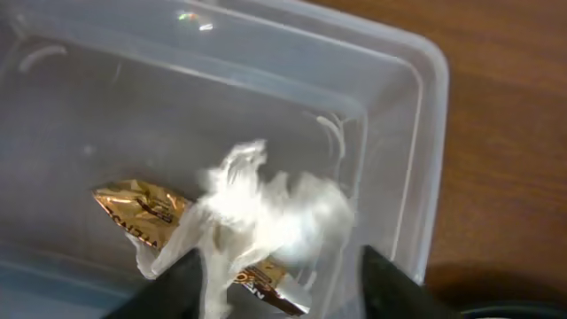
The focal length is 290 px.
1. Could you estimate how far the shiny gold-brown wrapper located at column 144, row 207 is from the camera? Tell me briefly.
I'd say 0.201 m.
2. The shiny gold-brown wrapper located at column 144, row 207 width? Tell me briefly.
About 0.034 m.
